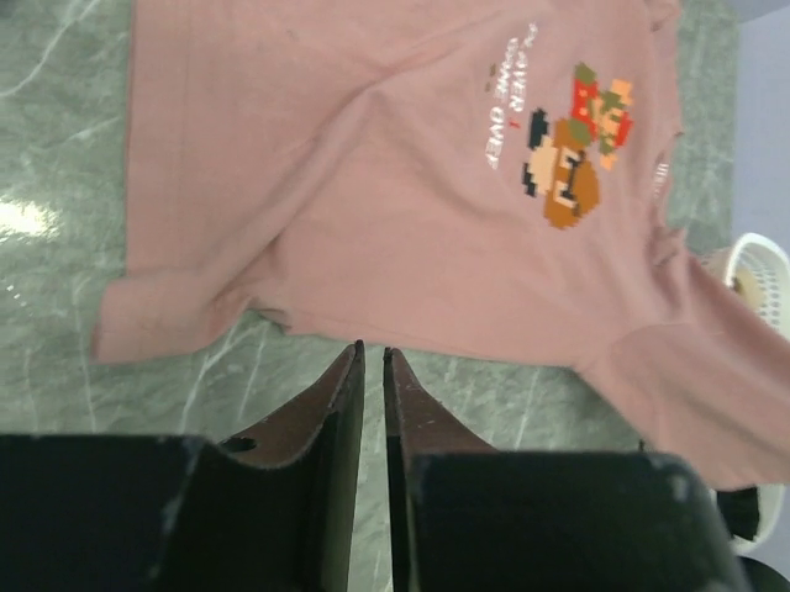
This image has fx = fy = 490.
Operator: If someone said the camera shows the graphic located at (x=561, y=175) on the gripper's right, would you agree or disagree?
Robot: Agree
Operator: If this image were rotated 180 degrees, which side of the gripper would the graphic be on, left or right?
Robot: Left
